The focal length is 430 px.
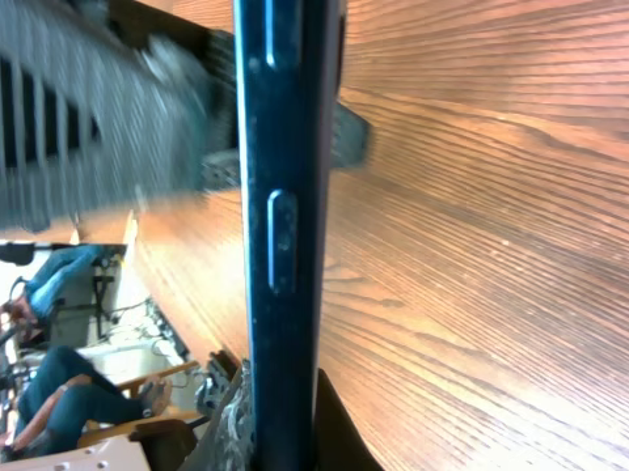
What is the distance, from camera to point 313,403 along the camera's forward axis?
0.065 m

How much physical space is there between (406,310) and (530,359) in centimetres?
10.0

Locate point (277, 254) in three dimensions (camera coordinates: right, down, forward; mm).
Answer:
(-5, 2, 52)

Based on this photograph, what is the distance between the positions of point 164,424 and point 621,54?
18.27 inches

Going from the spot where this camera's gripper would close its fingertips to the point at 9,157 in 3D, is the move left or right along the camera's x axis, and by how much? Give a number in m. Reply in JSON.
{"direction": "left", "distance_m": 0.047}

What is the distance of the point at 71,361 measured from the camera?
1.907m

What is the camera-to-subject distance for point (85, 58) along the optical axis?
0.062 meters

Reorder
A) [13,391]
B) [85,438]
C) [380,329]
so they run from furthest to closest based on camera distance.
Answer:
[13,391] → [85,438] → [380,329]

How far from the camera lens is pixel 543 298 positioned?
0.281m

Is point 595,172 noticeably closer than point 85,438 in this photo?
Yes

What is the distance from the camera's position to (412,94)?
0.359 meters

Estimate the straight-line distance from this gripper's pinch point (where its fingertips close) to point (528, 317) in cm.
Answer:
24.2

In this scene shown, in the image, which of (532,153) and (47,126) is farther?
(532,153)

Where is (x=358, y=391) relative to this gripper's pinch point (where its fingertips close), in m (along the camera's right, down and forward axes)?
(0.045, 0.110, 0.301)

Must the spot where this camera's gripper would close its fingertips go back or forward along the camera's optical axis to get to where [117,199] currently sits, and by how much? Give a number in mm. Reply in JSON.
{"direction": "back", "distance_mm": 28}

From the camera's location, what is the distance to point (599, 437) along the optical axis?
256 millimetres

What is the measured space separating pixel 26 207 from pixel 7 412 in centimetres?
291.5

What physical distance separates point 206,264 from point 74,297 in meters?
3.314

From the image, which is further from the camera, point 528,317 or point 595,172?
point 528,317

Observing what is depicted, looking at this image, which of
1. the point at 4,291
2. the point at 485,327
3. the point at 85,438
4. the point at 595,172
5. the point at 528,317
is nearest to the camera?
the point at 595,172

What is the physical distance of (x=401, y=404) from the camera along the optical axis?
35.9cm

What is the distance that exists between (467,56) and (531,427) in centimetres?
26.5

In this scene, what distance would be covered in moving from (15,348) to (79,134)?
3089mm

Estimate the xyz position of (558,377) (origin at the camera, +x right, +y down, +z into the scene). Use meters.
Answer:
(0.153, 0.089, 0.273)

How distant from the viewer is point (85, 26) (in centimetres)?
6.3

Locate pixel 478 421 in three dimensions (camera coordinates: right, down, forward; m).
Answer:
(0.118, 0.134, 0.310)

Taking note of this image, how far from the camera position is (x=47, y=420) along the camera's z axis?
1.581 metres
